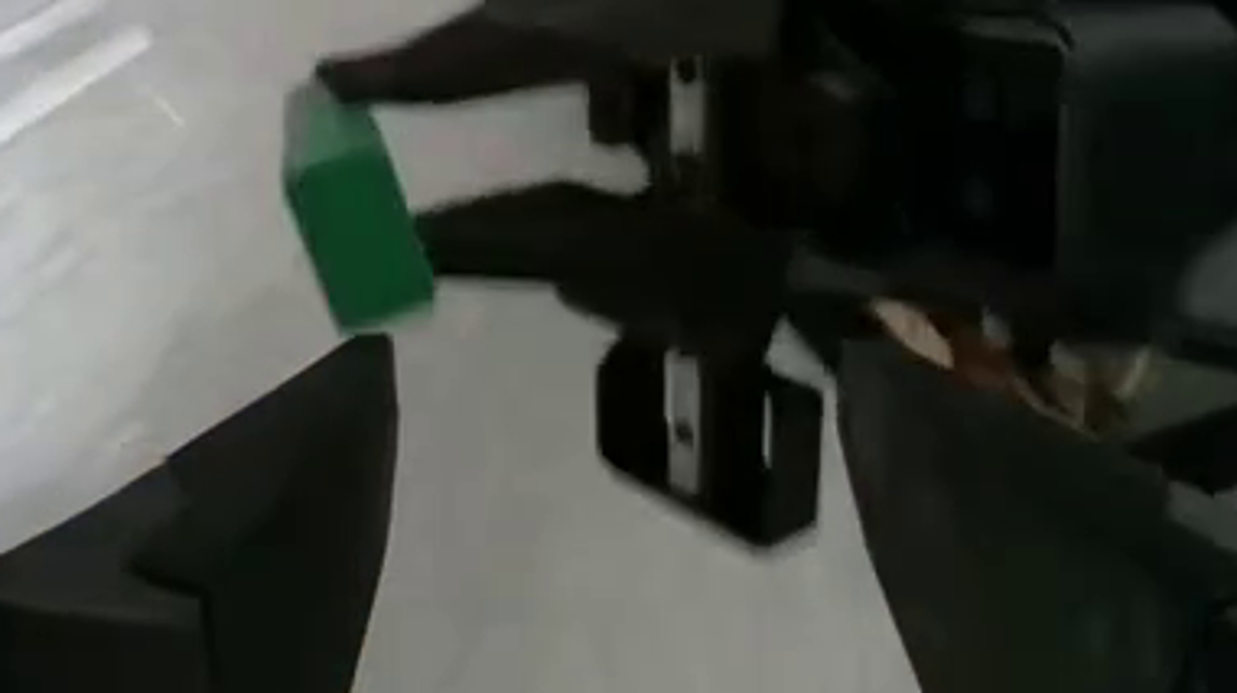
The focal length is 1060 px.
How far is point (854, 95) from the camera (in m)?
0.198
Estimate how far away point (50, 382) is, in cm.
28.1
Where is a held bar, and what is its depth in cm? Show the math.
Position in the image: (353, 209)
Edge pixels: (293, 222), (399, 182)
Apparent span = sqrt((399 - 293)^2 + (222 - 182)^2) = 113 px
Real span ≈ 1.6 cm
Distance = focal length * real span / apparent span = 1060 * 1.6 / 113 = 15.0 cm
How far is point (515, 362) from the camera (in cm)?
42.3
